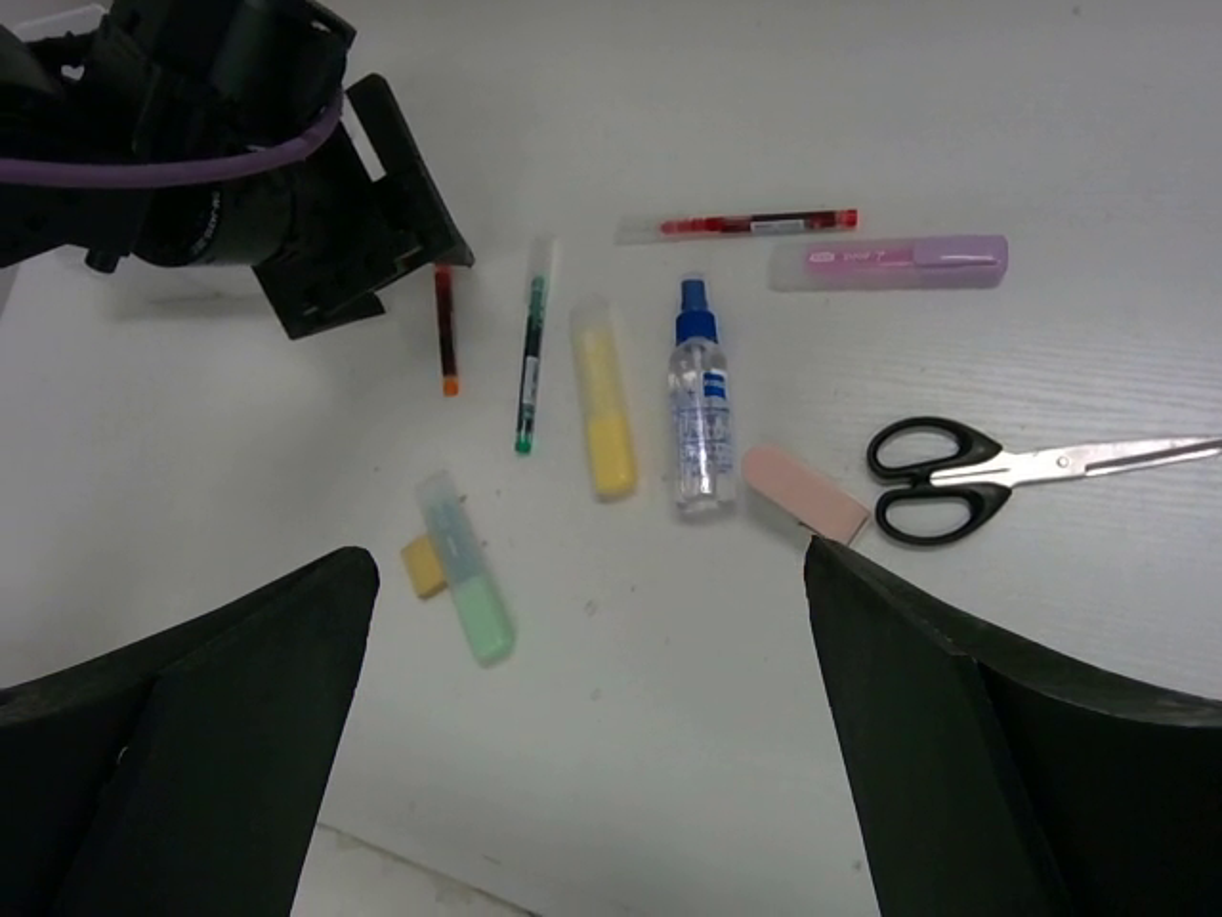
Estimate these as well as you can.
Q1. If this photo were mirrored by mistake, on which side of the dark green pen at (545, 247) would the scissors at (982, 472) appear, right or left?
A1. Left.

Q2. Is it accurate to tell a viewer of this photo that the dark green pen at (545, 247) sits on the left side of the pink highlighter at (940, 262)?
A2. Yes.

